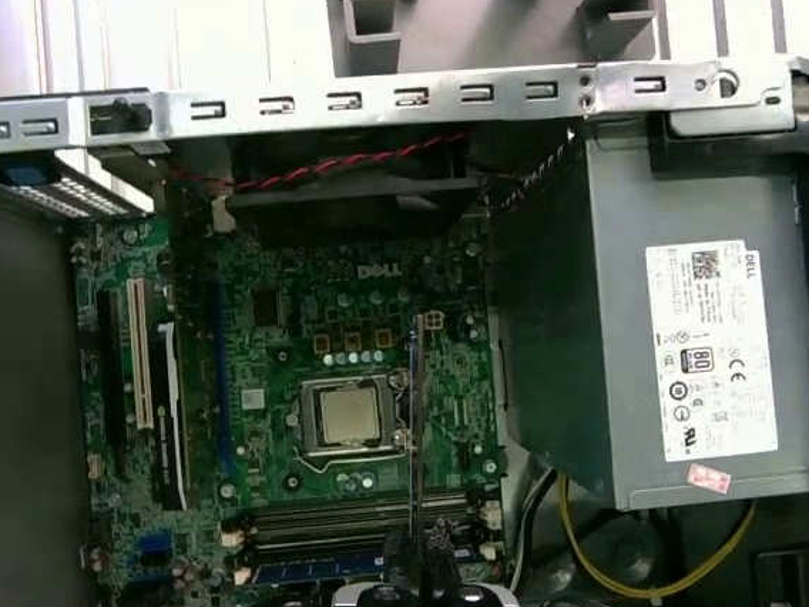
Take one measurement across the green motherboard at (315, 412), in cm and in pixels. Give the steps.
Real span ≈ 24.4 cm
Endpoints: (85, 424), (495, 404)
Apparent span = √((495 - 85)² + (424 - 404)²) = 410 px
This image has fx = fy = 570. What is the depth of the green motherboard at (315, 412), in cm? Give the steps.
Depth = focal length × real span / apparent span = 570 × 24.4 / 410 = 33.9 cm
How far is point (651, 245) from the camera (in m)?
0.203
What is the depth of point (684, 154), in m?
0.197
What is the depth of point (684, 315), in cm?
20.3
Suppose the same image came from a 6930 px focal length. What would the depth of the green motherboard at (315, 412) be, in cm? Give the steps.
Depth = focal length × real span / apparent span = 6930 × 24.4 / 410 = 412.4 cm
